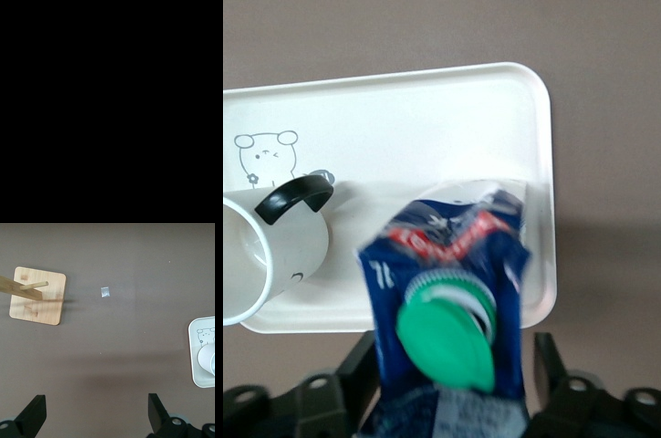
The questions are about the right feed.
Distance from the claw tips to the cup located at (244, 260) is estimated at 0.248 meters.
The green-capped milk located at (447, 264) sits 0.073 meters from the gripper's fingertips.
